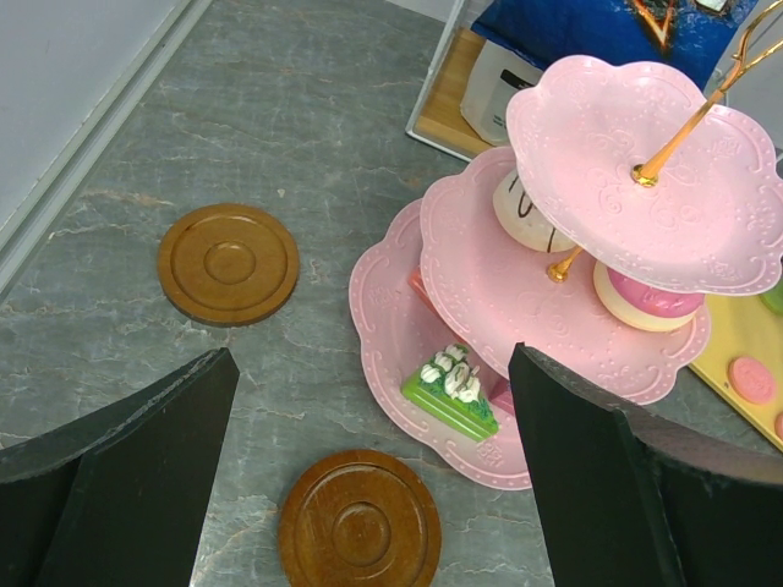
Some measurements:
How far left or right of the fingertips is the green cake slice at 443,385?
right 4.9 centimetres
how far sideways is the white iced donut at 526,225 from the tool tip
right 10.3 centimetres
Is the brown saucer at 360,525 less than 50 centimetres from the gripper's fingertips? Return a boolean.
true
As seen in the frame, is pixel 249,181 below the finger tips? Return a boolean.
false
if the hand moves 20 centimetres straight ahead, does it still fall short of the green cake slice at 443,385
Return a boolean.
false
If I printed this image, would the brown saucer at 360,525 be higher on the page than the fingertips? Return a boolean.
false
